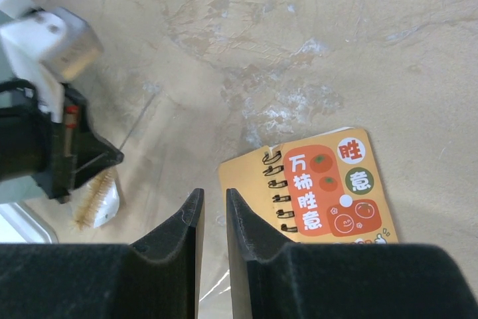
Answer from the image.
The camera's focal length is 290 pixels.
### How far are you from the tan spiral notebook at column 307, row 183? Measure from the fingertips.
4.4 in, roughly.

